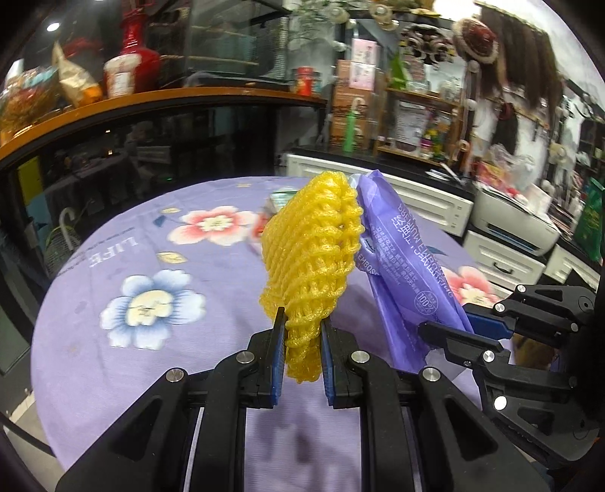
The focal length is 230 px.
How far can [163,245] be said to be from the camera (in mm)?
341

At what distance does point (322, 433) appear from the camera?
14.1 centimetres

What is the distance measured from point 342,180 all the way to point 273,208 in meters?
0.273

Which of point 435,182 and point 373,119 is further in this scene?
point 373,119

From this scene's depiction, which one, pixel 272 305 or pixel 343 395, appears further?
pixel 272 305

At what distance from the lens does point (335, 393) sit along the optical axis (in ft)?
0.212

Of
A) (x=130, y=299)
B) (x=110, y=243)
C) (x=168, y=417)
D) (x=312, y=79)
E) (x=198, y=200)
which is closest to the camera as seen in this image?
(x=168, y=417)

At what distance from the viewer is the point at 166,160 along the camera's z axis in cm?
144.6

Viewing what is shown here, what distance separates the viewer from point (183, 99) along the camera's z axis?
47.7cm

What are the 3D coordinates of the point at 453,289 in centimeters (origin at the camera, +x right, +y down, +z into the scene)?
(22.3, 5.3, 29.2)

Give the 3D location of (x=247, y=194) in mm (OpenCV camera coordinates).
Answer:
(-135, -141, 531)

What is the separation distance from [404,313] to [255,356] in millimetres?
103

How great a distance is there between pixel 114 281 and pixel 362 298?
34.8cm

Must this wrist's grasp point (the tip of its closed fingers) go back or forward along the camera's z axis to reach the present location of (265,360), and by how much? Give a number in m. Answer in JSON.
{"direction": "back", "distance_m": 0.050}

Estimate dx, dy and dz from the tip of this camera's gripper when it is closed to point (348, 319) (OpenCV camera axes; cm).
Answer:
(5.0, 3.7, 11.5)

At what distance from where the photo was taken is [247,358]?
0.077m

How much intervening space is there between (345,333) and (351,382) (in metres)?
0.029

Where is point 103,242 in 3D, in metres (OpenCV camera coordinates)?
(-0.394, -0.023, 0.332)

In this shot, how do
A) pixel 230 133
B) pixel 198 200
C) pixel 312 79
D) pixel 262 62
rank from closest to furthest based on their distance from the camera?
pixel 198 200 → pixel 312 79 → pixel 262 62 → pixel 230 133

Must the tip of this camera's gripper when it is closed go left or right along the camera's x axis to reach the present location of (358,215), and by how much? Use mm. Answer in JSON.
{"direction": "right", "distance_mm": 24}

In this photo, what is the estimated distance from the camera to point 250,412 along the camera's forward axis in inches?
5.97

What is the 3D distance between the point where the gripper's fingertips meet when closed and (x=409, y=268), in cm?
7.0

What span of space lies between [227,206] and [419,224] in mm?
422

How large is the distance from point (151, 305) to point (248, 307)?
125 mm

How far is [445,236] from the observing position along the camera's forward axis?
1.418 ft

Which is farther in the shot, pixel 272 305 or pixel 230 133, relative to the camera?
pixel 230 133

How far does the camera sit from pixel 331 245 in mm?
93
